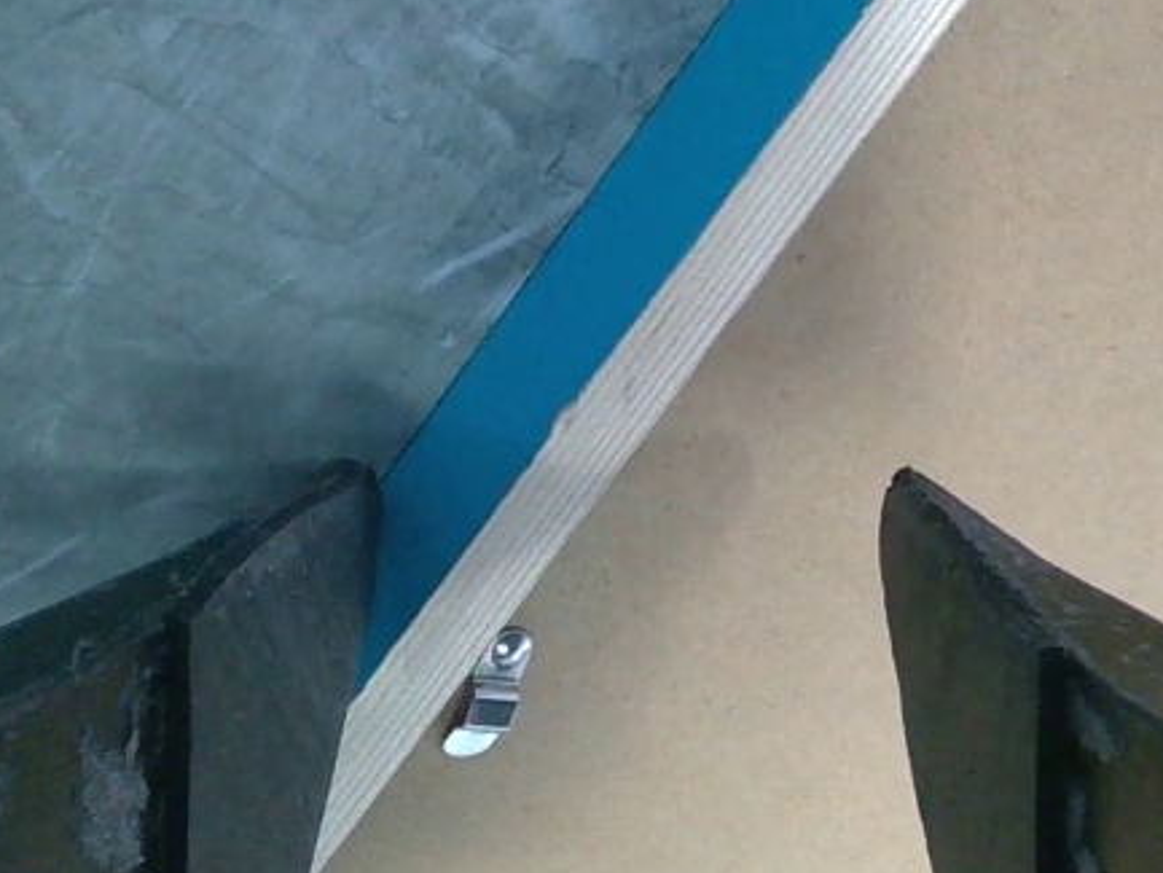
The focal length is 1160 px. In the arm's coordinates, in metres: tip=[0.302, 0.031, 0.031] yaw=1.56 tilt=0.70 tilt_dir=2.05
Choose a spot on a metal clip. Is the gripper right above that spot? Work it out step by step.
Metal clip: pixel (490, 694)
Where the gripper would land: (572, 436)
Gap right in the image ≈ -0.012 m
Gap up in the image ≈ -0.051 m
Image right, in the arm's axes = (cos(yaw), sin(yaw)) = (cos(1.56), sin(1.56)) = (0.011, 1.000)
Image up, in the arm's axes = (-sin(yaw), cos(yaw)) = (-1.000, 0.011)
Move = gap right · image right + gap up · image up = -0.012 · (0.011, 1.000) + (-0.051) · (-1.000, 0.011) = (0.051, -0.013) m
Goal = tip + move = (0.302, 0.031) + (0.051, -0.013) = (0.353, 0.018) m
Distance to move = √(0.051² + (-0.013)²) = 0.053 m
Lined up (within 0.02 m)? 0.053 ≥ 0.02, so no
